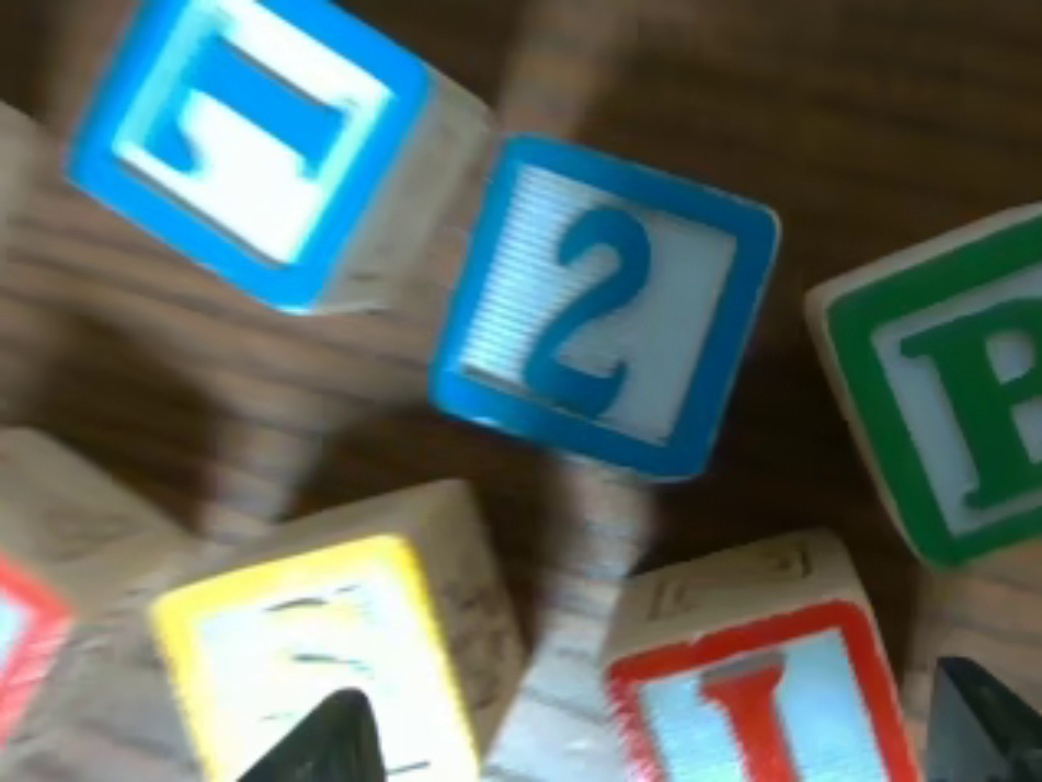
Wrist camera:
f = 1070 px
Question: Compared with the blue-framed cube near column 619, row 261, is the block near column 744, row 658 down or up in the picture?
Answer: down

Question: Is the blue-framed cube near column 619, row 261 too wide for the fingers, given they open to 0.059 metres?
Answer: No.

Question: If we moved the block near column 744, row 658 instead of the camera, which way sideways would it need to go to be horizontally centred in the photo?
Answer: left

